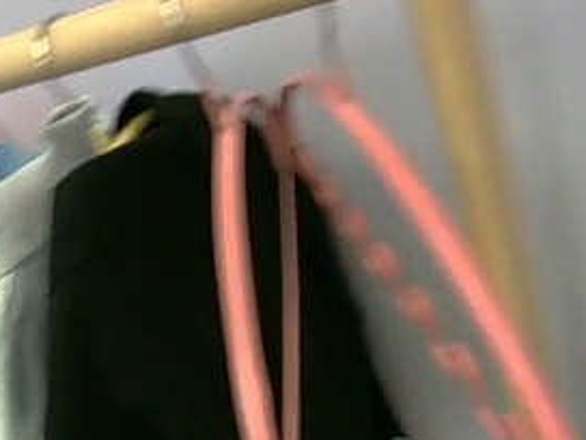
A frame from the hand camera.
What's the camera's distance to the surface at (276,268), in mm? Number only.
587
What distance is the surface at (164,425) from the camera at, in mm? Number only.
447
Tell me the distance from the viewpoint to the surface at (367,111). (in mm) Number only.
681
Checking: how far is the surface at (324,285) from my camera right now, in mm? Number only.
645
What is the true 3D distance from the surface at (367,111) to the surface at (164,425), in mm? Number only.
327
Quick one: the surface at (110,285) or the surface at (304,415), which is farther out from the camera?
surface at (304,415)
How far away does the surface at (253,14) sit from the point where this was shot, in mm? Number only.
398
